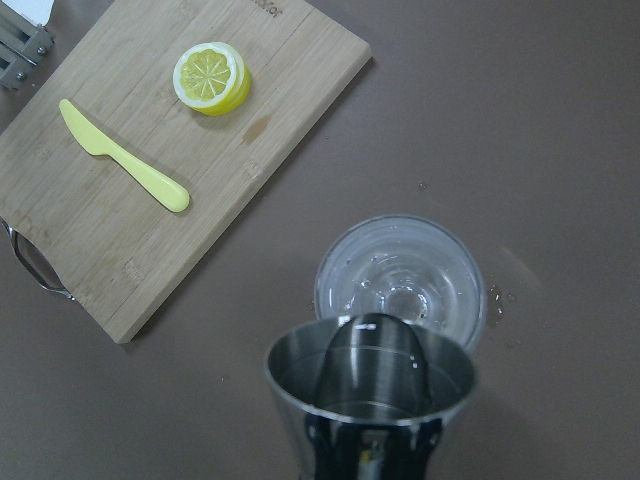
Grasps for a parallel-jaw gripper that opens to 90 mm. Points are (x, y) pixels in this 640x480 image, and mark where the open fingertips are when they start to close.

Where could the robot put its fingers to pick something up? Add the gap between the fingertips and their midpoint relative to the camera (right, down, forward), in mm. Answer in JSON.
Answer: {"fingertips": [[179, 115], [252, 52]], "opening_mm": 84, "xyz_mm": [-91, -138, 405]}

